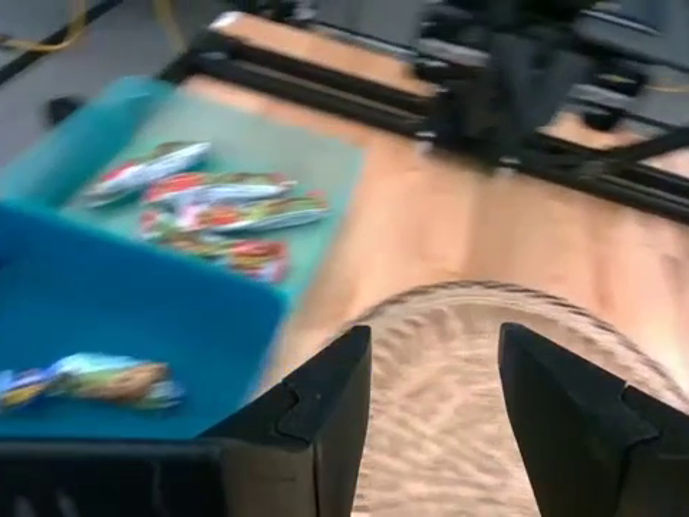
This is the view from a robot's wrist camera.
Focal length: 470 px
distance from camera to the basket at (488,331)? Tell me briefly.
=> Roughly 41.8 centimetres.
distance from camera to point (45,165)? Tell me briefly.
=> Roughly 40.7 centimetres.
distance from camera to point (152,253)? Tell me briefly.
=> Roughly 35.1 centimetres.
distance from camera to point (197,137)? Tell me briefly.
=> Roughly 50.7 centimetres.
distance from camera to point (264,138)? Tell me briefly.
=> Roughly 49.3 centimetres.
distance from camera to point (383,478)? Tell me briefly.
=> Roughly 33.1 centimetres.
